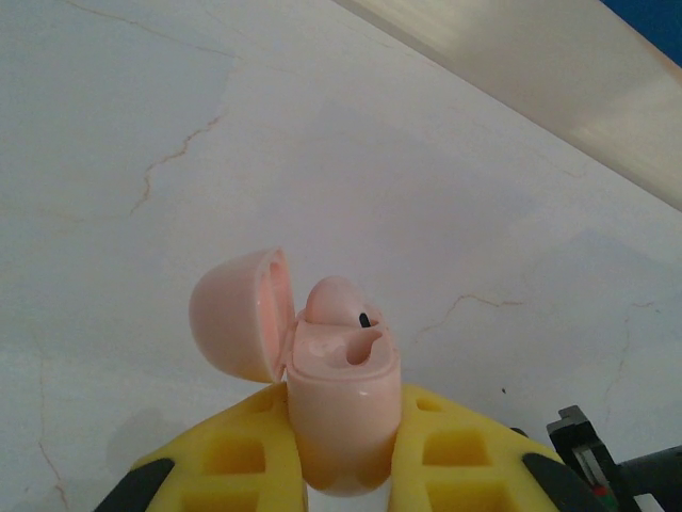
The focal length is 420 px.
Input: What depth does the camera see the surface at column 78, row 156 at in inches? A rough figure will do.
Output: about 8 inches
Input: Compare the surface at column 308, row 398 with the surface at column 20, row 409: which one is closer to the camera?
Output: the surface at column 308, row 398
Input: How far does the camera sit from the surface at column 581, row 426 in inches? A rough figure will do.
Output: about 7 inches
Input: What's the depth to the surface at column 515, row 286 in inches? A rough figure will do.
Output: about 14 inches
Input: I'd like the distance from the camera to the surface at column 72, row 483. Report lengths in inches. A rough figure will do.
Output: about 6 inches
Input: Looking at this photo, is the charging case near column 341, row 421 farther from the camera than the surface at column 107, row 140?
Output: nope
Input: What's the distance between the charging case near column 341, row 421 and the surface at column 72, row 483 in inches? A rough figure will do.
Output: about 6 inches
